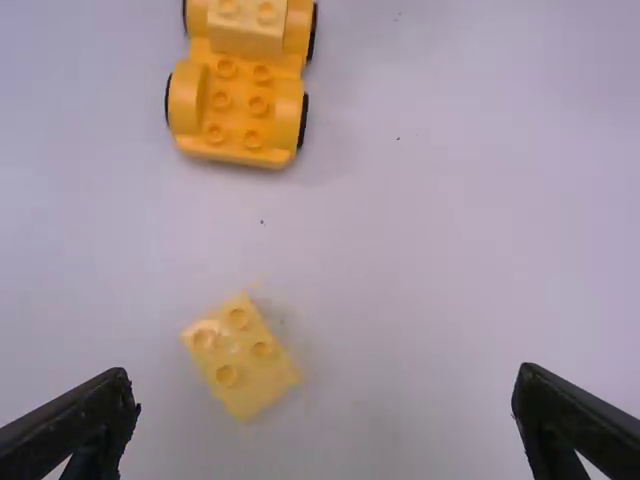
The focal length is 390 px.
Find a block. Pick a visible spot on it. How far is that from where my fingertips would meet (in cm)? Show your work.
Where the fingertips would meet: pixel (324, 388), depth ≈ 9.5 cm
Block: pixel (247, 369), depth ≈ 15.9 cm
Forward = object depth − fingertip depth = 15.9 − 9.5 = 6.4 cm
Right of the fingertips ≈ -3.1 cm
Down from the fingertips ≈ 1.6 cm
Straight-line distance = √(forward² + right² + down²) = √(6.4² + (-3.1)² + 1.6²) = 7.3 cm
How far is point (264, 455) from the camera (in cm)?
17.4
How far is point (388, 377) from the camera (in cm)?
18.8
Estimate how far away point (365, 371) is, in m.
0.19
